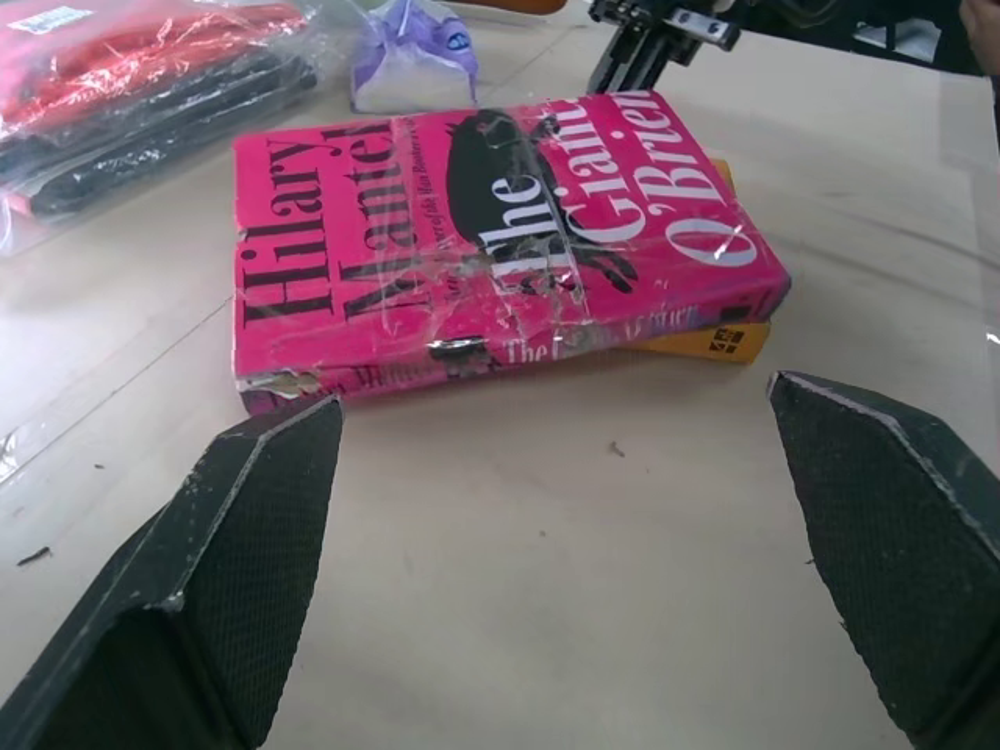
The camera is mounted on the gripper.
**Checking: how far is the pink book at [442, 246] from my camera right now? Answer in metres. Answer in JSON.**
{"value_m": 0.220}

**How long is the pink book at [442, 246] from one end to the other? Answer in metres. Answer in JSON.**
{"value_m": 0.189}

